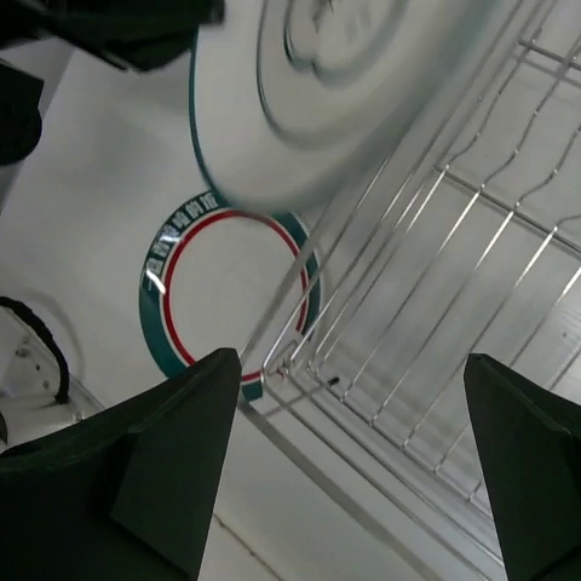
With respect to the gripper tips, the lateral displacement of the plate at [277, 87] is 0.033 metres to the left.
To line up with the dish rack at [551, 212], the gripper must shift right.
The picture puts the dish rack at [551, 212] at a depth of 0.353 metres.
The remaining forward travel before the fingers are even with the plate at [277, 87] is 0.139 metres.
